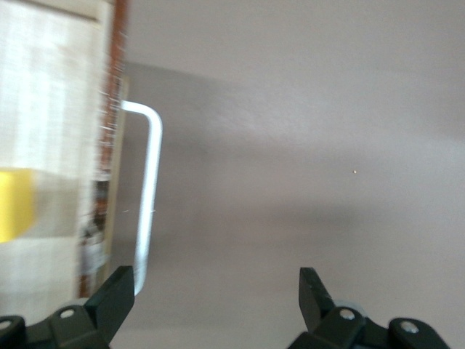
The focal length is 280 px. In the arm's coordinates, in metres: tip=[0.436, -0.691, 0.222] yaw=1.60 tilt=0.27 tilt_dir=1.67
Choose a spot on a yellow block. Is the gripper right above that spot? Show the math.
Yellow block: at (17, 189)
Spot straight below the gripper: (182, 212)
Error right in the image ≈ -0.174 m
Error up in the image ≈ 0.045 m
Image right, in the arm's axes = (cos(yaw), sin(yaw)) = (cos(1.60), sin(1.60)) = (-0.029, 1.000)
Image up, in the arm's axes = (-sin(yaw), cos(yaw)) = (-1.000, -0.029)
Move = error right × image right + error up × image up = -0.174 × (-0.029, 1.000) + 0.045 × (-1.000, -0.029) = (-0.040, -0.175) m
Target = tip + move = (0.436, -0.691) + (-0.040, -0.175) = (0.396, -0.866) m
Length of the move = √((-0.040)² + (-0.175)²) = 0.180 m
Lined up (within 0.02 m)? 0.180 ≥ 0.02, so no
